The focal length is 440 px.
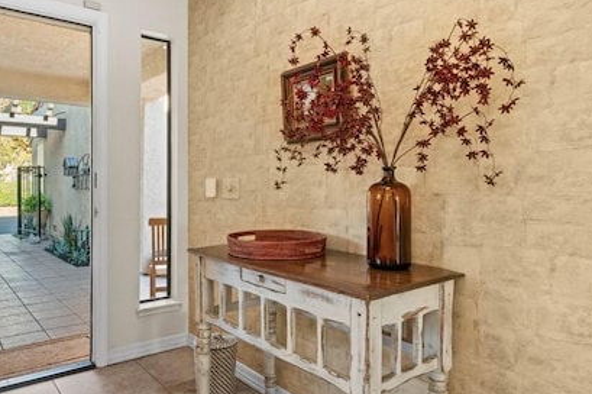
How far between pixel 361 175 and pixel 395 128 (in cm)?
26

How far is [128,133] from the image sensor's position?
2.75 m

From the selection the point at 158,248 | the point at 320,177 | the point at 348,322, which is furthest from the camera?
the point at 158,248

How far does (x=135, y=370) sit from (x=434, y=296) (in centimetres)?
198

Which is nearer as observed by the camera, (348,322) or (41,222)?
(348,322)

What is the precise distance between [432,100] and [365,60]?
455 mm

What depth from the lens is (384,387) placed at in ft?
4.46

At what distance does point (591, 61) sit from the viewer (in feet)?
4.09

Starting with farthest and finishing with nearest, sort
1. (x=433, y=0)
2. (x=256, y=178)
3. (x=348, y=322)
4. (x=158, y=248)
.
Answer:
1. (x=158, y=248)
2. (x=256, y=178)
3. (x=433, y=0)
4. (x=348, y=322)

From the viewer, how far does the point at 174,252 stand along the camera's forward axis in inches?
120

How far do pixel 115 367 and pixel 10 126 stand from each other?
7554mm

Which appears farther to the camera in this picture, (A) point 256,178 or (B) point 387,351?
(A) point 256,178

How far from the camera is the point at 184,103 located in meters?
2.99

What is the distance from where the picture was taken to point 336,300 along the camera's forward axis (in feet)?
4.56

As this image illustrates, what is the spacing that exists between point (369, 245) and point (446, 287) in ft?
0.93

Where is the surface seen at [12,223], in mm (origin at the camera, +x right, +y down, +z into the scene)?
(-7029, 657, 10339)

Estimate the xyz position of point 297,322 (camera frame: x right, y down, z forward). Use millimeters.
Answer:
(0, 601, 2133)

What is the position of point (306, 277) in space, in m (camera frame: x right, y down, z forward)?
(0.03, 0.26, 1.46)

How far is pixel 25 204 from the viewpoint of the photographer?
31.9 feet

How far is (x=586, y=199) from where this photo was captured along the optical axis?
1267 millimetres

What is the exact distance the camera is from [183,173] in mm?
3004

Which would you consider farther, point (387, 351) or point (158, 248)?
point (158, 248)

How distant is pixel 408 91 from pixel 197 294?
1261 millimetres
